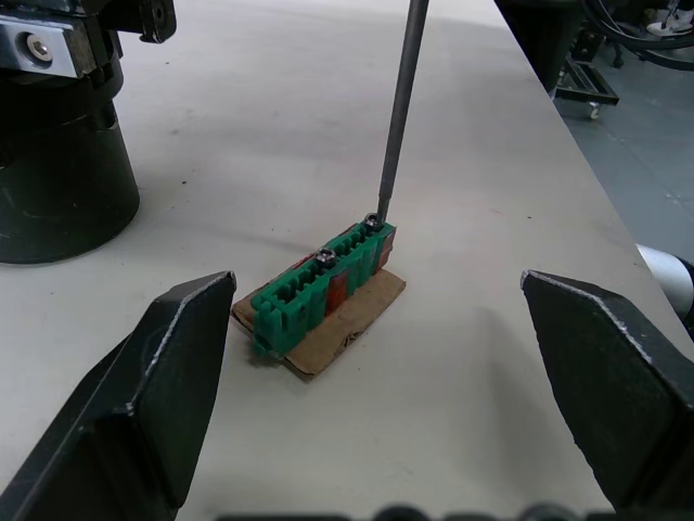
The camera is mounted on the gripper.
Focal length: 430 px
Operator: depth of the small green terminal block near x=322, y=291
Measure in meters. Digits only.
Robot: 0.100
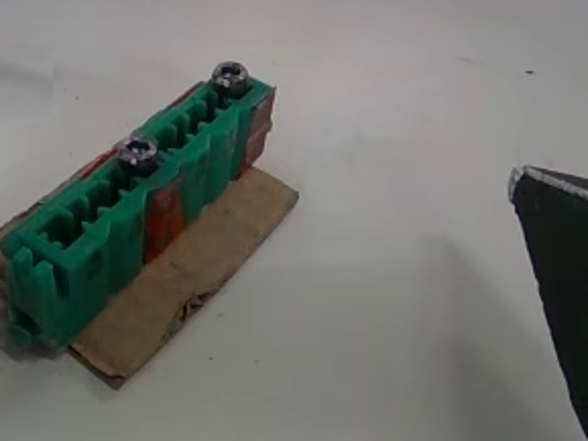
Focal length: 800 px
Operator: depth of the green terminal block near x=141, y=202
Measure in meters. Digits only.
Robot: 0.100
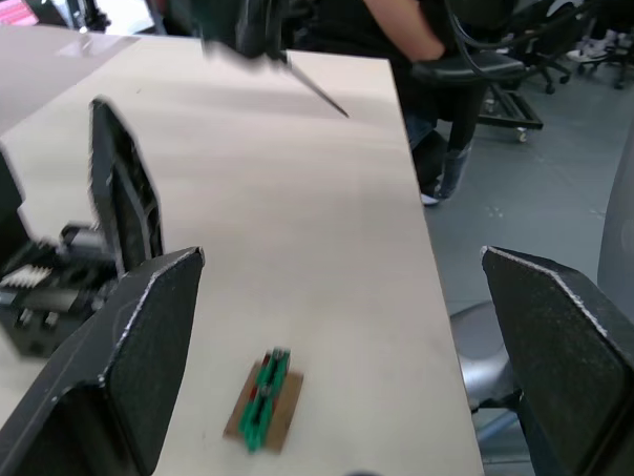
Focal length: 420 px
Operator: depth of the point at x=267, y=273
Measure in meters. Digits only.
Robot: 0.276
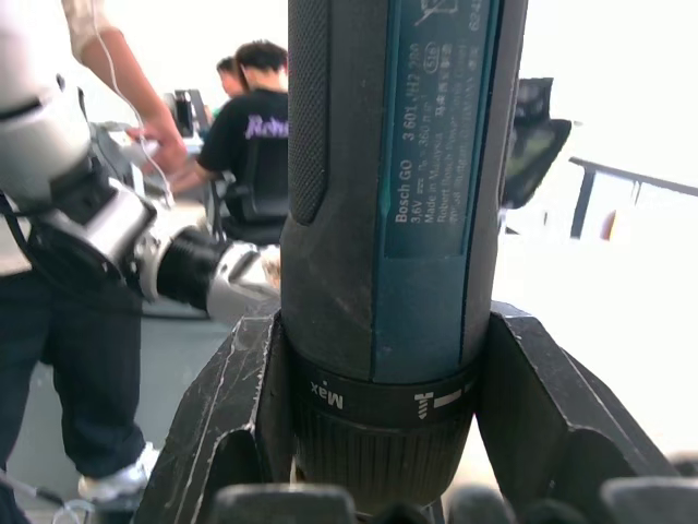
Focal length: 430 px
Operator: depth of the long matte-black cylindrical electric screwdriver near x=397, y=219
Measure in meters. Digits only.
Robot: 0.062
